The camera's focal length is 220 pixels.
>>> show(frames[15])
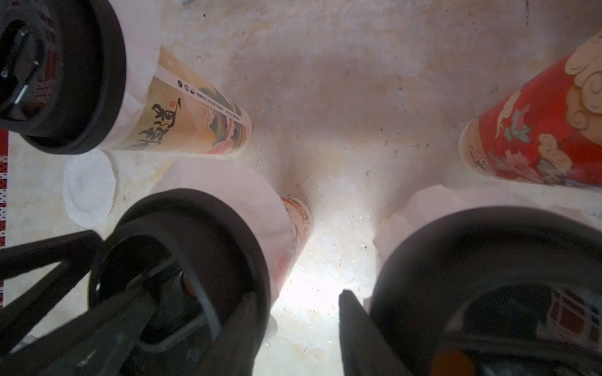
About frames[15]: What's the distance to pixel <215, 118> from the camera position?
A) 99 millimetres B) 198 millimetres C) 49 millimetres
B) 198 millimetres
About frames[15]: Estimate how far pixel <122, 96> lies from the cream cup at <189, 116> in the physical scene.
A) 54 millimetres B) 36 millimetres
A) 54 millimetres
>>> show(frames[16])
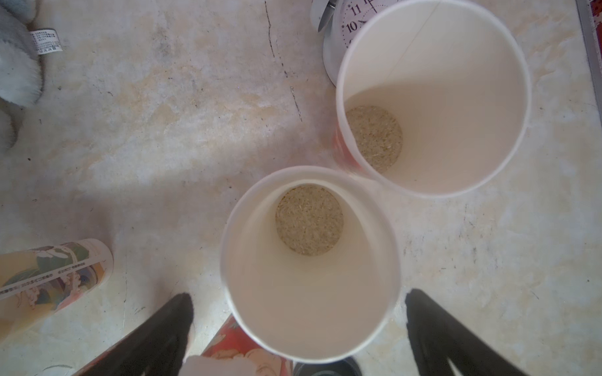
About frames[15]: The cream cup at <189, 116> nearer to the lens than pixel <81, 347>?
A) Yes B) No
B) No
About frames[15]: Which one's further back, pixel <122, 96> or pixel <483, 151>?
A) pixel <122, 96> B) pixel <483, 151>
B) pixel <483, 151>
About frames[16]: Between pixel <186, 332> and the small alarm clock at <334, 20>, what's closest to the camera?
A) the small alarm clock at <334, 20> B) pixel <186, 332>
B) pixel <186, 332>
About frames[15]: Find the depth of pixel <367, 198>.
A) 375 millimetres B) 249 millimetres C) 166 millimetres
B) 249 millimetres
